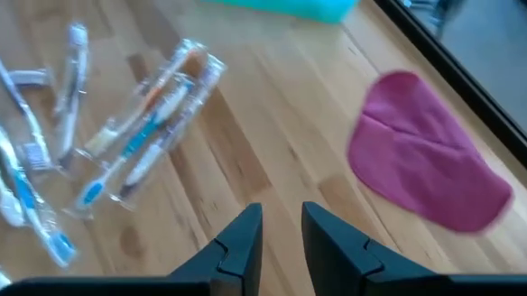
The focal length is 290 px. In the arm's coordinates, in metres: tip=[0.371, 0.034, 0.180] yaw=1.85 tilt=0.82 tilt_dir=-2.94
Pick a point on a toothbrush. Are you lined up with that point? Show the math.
Toothbrush: pixel (60, 249)
Where the gripper would land, going straight down: (252, 269)
Offset right in the image ≈ -0.169 m
Offset up in the image ≈ 0.011 m
Image right, in the arm's axes = (cos(yaw), sin(yaw)) = (cos(1.85), sin(1.85)) = (-0.276, 0.961)
Image up, in the arm's axes = (-sin(yaw), cos(yaw)) = (-0.961, -0.276)
Move = offset right × image right + offset up × image up = -0.169 × (-0.276, 0.961) + 0.011 × (-0.961, -0.276) = (0.036, -0.165) m
Target = tip + move = (0.371, 0.034) + (0.036, -0.165) = (0.407, -0.131) m
Distance to move = √(0.036² + (-0.165)²) = 0.169 m
Lined up (within 0.02 m)? 0.169 ≥ 0.02, so no
